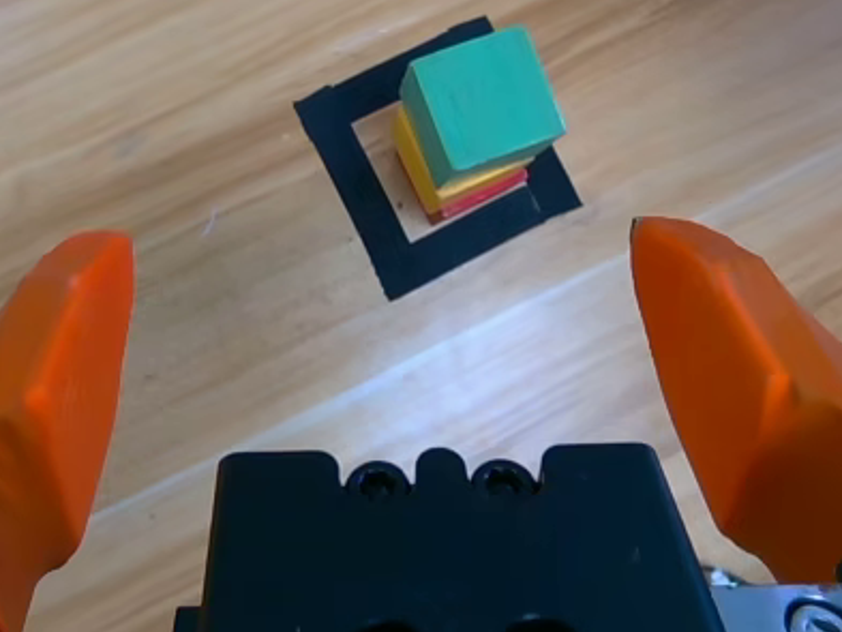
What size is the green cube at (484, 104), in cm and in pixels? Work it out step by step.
Real span ≈ 5.1 cm
Edge pixels: (416, 131), (546, 81)
Span in the image = √((546 - 416)² + (131 - 81)²) = 139 px
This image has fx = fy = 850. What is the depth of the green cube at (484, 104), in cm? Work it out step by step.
Depth = focal length × real span / span in the image = 850 × 5.1 / 139 = 31.2 cm
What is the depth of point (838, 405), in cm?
9.1
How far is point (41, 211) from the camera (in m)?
0.39
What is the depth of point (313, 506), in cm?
7.6
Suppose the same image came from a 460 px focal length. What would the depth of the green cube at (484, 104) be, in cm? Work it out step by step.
Depth = focal length × real span / span in the image = 460 × 5.1 / 139 = 16.9 cm
